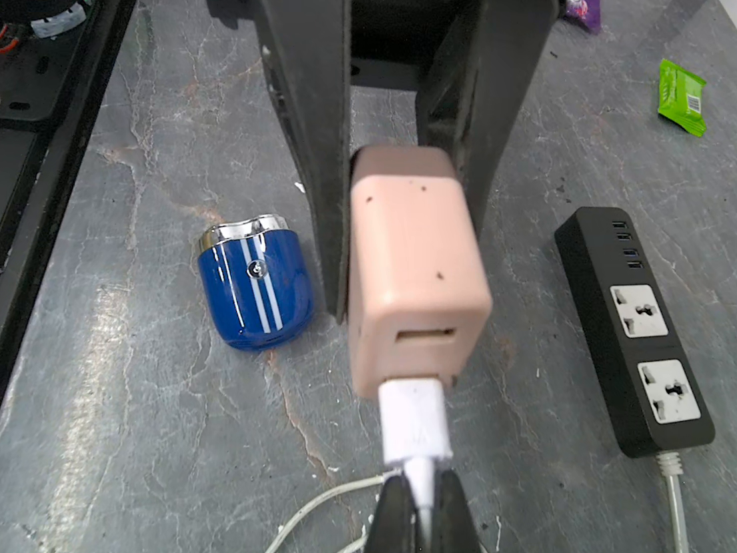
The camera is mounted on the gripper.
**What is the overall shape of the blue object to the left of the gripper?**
It is a compact, roughly rectangular form with a rounded bottom.

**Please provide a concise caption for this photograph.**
A gripper works with a charging adapter and its cable above a grey surface scattered with several small items.

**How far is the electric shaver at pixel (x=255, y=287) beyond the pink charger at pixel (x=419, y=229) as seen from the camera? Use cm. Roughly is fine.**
16cm.

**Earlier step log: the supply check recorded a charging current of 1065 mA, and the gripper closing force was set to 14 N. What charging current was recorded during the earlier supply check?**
1065 mA

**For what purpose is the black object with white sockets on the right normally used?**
It is normally used to supply electrical power to several devices at once.

